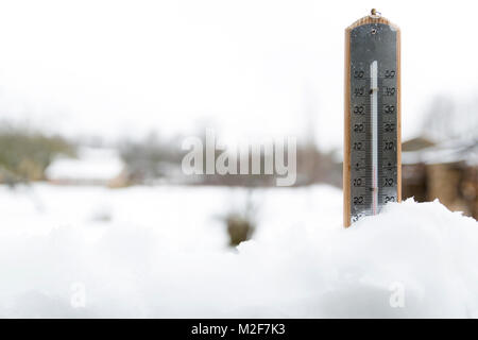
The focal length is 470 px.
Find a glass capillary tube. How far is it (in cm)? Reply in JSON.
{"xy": [374, 134], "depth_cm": 33.7}
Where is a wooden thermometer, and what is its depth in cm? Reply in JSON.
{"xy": [371, 118], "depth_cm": 33.9}
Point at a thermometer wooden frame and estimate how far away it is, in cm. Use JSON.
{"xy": [350, 113], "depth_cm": 34.2}
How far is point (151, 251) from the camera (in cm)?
31.1
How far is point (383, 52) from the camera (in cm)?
34.0
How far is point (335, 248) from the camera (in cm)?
28.7
